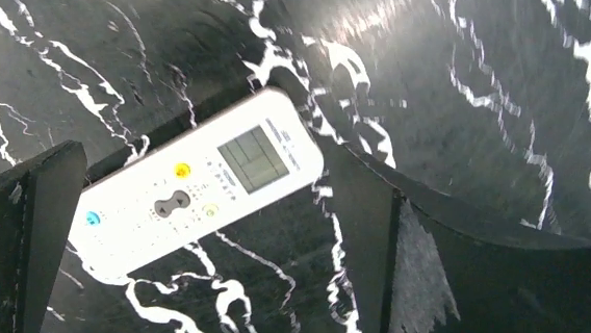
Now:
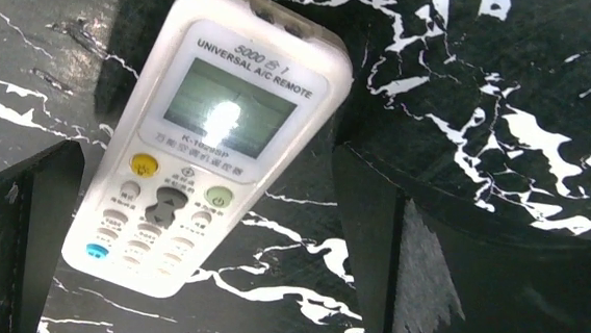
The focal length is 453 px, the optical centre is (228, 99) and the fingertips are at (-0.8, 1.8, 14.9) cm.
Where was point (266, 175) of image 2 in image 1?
[245, 210]
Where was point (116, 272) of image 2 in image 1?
[91, 242]
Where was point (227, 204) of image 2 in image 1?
[213, 217]
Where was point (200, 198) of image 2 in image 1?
[198, 207]
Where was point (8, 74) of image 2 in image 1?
[111, 76]
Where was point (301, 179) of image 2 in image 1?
[242, 226]
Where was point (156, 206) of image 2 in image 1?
[167, 201]
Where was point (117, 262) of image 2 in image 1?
[97, 236]
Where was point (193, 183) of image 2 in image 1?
[201, 195]
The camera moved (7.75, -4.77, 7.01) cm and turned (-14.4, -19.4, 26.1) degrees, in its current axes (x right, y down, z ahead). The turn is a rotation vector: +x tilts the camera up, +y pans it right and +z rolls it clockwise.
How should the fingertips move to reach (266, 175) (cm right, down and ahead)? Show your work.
Same point in image 1: (245, 210)
Lens distortion: small
Corrected for the turn = (245, 210) rotated by (14.4, 19.4, -26.1) degrees = (425, 45)
Shift in x = 425 − 266 = 159 px
Pixels from centre = 425 − 228 = 197 px
Depth = (focal length × move right − pixels from centre × move ahead) ÷ shift = (453 × 7.75 − 197 × 7.01) ÷ 159 = (3510.75 − 1380.97) ÷ 159 = 2129.78 ÷ 159 = 13.4 cm
Right of the camera = (x − centre x) × depth ÷ focal length = (266 − 228) × 13.4 ÷ 453 = 1.1 cm
Down from the camera = (y − centre y) × depth ÷ focal length = (175 − 99) × 13.4 ÷ 453 = 2.2 cm
From the fingertips = (right, down, depth) − fingertips = (1.1, 2.2, 13.4) − (-0.8, 1.8, 14.9) = (1.9, 0.4, -1.5) cm
Between the fingers? yes
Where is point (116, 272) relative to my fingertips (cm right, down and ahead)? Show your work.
Same point in image 1: (91, 242)
Lens distortion: small
Corrected for the turn = (91, 242) rotated by (14.4, 19.4, -26.1) degrees = (293, 133)
Shift in x = 293 − 116 = 177 px
Pixels from centre = 293 − 228 = 65 px
Depth = (focal length × move right − pixels from centre × move ahead) ÷ shift = (453 × 7.75 − 65 × 7.01) ÷ 177 = (3510.75 − 455.65) ÷ 177 = 3055.1 ÷ 177 = 17.3 cm
Right of the camera = (x − centre x) × depth ÷ focal length = (116 − 228) × 17.3 ÷ 453 = -4.3 cm
Down from the camera = (y − centre y) × depth ÷ focal length = (272 − 99) × 17.3 ÷ 453 = 6.6 cm
From the fingertips = (right, down, depth) − fingertips = (-4.3, 6.6, 17.3) − (-0.8, 1.8, 14.9) = (-3.5, 4.8, 2.4) cm
Between the fingers? no
